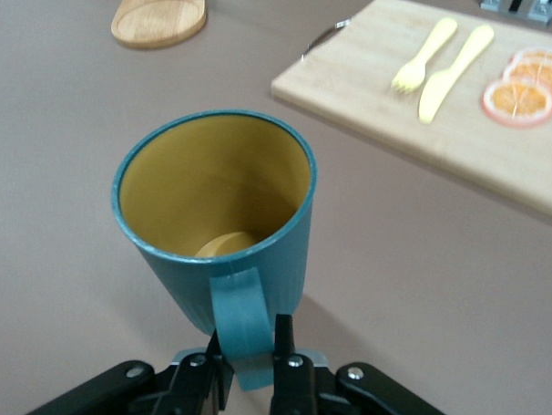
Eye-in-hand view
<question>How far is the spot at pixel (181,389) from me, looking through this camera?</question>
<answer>9.8 cm</answer>
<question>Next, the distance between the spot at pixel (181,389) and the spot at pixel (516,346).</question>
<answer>22.2 cm</answer>
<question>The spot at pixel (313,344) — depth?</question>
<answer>23.4 cm</answer>
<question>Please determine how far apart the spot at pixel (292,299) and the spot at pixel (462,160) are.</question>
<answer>21.5 cm</answer>
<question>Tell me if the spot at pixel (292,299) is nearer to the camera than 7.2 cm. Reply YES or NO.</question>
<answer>NO</answer>
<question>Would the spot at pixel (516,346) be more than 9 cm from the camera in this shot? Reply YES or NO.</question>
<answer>YES</answer>
